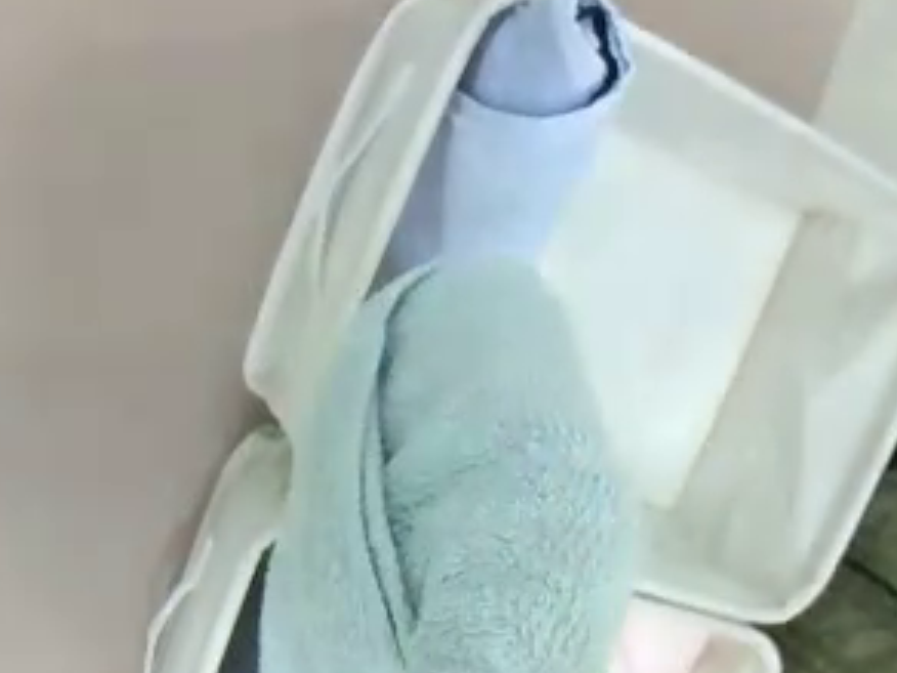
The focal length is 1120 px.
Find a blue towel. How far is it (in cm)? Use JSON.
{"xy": [548, 69], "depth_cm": 36.9}
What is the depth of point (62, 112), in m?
0.487
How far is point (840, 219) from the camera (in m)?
0.576
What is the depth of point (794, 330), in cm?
60.4
